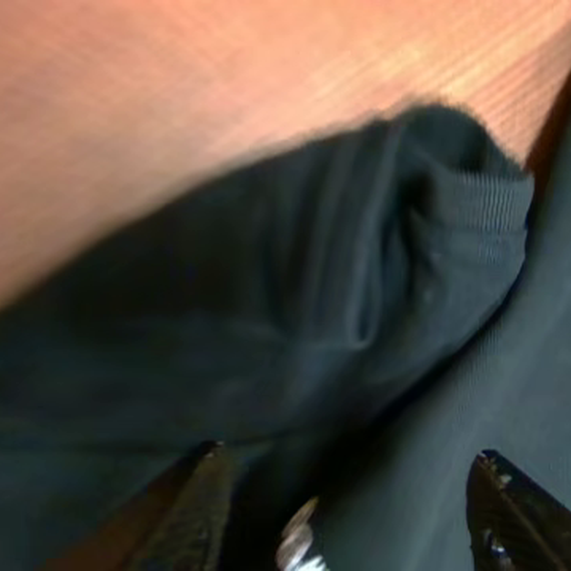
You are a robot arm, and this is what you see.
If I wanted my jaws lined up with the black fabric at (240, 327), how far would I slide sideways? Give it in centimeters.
left 3.8 cm
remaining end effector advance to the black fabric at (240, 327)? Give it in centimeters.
8.2 cm
